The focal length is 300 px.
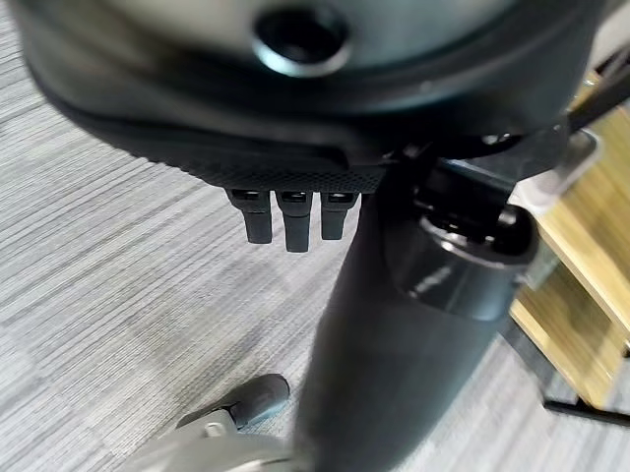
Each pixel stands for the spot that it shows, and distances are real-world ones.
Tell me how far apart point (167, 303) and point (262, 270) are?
6.33 inches

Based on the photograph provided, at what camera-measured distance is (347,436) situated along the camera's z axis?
0.268 feet

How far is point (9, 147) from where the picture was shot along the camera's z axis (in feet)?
1.533

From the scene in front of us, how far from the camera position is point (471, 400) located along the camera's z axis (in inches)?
24.76

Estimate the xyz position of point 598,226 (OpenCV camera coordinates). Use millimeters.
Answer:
(411, -32, 456)

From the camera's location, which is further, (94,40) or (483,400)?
(483,400)

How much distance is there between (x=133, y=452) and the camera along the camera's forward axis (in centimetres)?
44.1

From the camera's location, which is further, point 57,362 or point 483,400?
point 483,400

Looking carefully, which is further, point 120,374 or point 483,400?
point 483,400

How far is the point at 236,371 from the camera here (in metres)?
0.502

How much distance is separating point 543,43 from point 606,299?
0.549 metres

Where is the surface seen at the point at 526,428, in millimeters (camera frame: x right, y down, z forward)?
(430, 396, 654)

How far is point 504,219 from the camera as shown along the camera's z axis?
6.1cm

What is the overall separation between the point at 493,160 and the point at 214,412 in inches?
19.66

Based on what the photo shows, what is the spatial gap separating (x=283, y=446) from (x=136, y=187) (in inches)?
19.47

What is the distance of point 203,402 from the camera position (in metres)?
0.479

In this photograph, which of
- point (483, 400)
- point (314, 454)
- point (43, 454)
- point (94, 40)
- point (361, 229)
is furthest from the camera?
point (483, 400)

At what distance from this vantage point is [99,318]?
462 mm

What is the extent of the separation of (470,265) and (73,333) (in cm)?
58.3

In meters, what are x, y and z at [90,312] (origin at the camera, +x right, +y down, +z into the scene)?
(-0.368, 0.099, 0.459)

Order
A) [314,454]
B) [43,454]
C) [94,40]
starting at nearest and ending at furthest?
[94,40]
[314,454]
[43,454]

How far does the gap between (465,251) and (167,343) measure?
53.6 cm

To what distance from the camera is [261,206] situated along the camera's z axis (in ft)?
0.418
